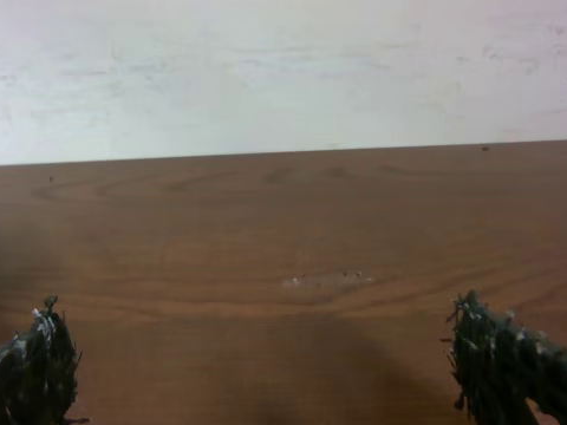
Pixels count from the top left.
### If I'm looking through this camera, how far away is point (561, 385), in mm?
~67 millimetres

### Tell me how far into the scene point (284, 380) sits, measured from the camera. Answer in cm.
~26.9 centimetres

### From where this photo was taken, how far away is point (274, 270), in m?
~0.369 metres

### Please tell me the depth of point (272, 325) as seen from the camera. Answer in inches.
~12.3 inches

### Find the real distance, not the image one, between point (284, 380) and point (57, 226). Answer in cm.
~33.9 centimetres

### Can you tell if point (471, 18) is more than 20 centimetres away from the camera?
Yes

